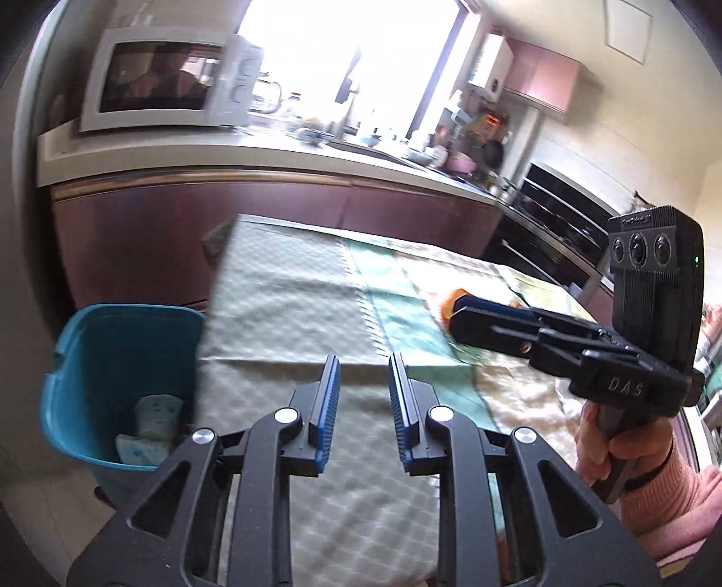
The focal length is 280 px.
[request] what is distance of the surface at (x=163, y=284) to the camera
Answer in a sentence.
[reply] The estimated depth of the surface at (x=163, y=284) from the camera is 48 cm.
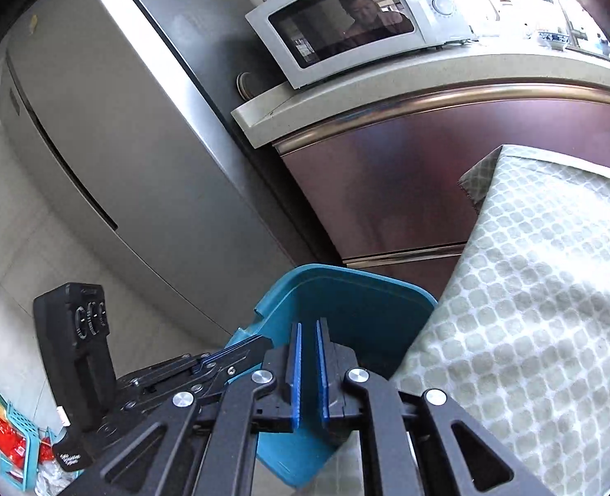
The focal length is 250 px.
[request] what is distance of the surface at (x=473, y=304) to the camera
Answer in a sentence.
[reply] The estimated depth of the surface at (x=473, y=304) from the camera is 11 cm.
